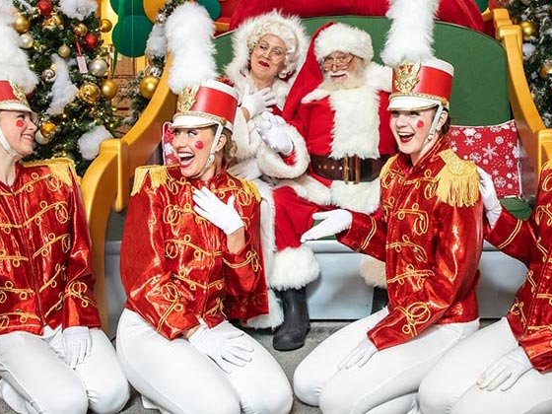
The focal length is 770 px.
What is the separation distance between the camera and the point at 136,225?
261cm

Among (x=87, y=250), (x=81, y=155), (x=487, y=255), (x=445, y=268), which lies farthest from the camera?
(x=81, y=155)

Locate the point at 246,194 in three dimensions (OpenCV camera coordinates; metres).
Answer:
(-0.10, -0.04, 2.71)

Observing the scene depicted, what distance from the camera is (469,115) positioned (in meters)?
3.86

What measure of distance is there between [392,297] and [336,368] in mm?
297

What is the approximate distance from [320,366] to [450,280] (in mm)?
531

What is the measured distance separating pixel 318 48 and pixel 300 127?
375mm

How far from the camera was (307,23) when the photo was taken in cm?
406

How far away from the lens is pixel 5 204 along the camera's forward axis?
264 centimetres

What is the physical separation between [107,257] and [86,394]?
871mm

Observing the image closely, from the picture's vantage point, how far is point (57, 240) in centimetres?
271

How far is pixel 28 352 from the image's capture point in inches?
99.2

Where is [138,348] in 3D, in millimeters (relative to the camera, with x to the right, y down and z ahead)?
(-440, 453, 2475)

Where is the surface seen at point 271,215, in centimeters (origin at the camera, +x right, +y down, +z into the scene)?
(-2, 4, 327)

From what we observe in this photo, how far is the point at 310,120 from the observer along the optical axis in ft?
11.7

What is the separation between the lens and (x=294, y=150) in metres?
3.35

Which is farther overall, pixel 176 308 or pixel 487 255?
pixel 487 255

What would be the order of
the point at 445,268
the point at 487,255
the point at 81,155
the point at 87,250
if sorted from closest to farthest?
the point at 445,268
the point at 87,250
the point at 487,255
the point at 81,155

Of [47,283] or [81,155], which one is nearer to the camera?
[47,283]

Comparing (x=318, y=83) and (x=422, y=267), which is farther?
(x=318, y=83)

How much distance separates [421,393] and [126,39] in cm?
335

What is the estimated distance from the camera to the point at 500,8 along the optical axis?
15.0 feet

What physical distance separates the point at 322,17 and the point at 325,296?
4.97ft
